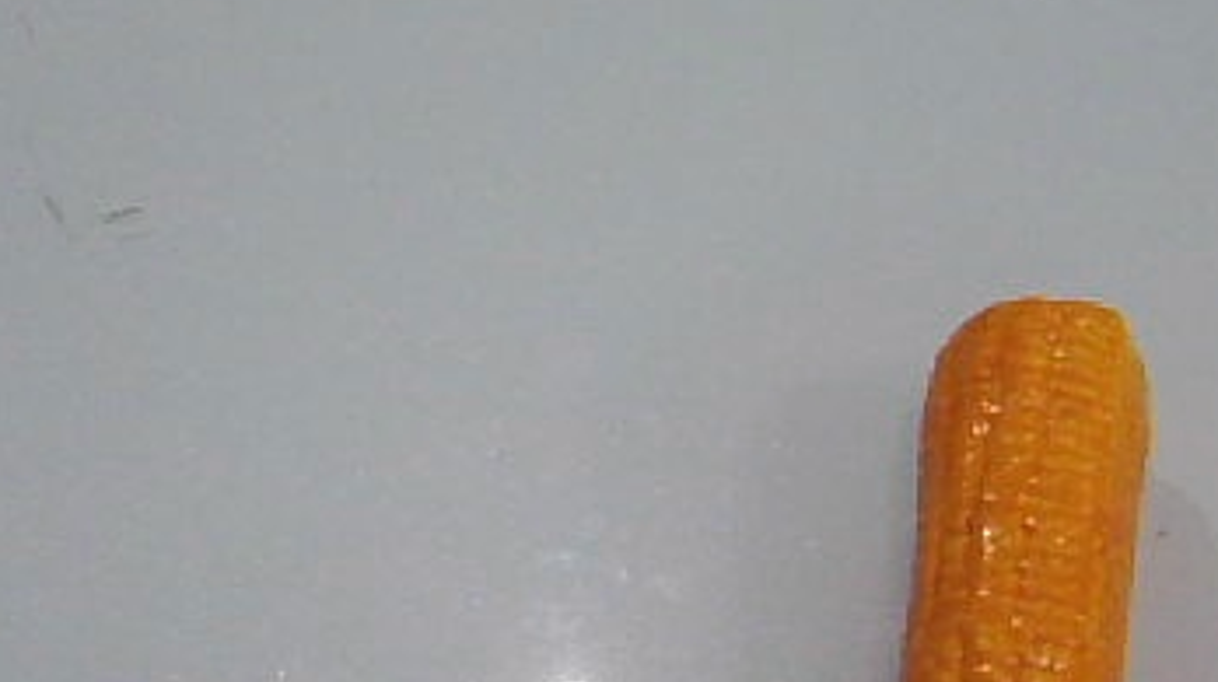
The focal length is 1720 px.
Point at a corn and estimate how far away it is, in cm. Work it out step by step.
Pixel: (1034, 417)
Opposite edges: (908, 633), (1124, 652)
Apparent span = sqrt((1124 - 908)^2 + (652 - 633)^2) = 217 px
Actual span ≈ 3.8 cm
Depth = focal length * actual span / apparent span = 1720 * 3.8 / 217 = 30.1 cm
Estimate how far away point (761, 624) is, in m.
0.35
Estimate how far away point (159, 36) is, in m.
0.52
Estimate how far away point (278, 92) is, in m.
0.50
